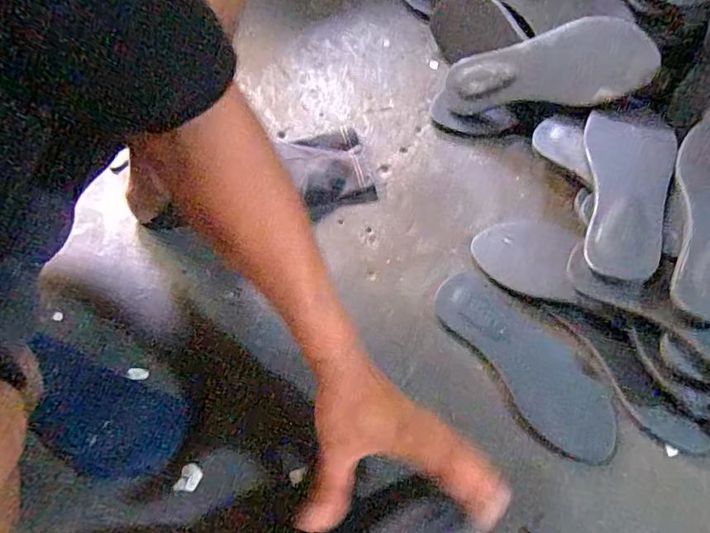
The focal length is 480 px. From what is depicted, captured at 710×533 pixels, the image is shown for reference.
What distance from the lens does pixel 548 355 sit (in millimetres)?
529

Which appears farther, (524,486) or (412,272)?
(412,272)

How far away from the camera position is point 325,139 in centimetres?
66.2

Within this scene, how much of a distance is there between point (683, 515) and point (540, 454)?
0.154 m

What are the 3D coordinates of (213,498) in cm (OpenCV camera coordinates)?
(-14.2, 23.5, 50.4)

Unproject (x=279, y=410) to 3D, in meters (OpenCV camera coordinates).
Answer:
(-0.083, 0.162, 0.552)

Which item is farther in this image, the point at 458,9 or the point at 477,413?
the point at 458,9

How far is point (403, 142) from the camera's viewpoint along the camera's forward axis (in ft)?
2.182

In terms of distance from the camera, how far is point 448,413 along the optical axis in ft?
1.739

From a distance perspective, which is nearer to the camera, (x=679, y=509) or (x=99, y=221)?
(x=679, y=509)

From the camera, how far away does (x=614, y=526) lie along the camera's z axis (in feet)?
1.579

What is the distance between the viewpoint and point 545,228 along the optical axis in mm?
560

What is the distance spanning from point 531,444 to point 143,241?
0.517 m

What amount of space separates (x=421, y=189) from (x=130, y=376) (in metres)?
0.411

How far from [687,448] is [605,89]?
0.407 meters

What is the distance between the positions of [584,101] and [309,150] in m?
0.350

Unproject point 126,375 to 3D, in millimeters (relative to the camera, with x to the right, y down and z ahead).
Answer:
(-251, 120, 557)

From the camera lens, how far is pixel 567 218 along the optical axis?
55.2 centimetres

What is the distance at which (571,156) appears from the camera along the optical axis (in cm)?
55.7

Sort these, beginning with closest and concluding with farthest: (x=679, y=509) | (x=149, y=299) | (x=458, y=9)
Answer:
(x=679, y=509) < (x=149, y=299) < (x=458, y=9)

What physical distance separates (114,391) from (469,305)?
406 mm

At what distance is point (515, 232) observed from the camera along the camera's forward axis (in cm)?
57.5

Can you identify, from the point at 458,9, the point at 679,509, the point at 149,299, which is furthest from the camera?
the point at 458,9
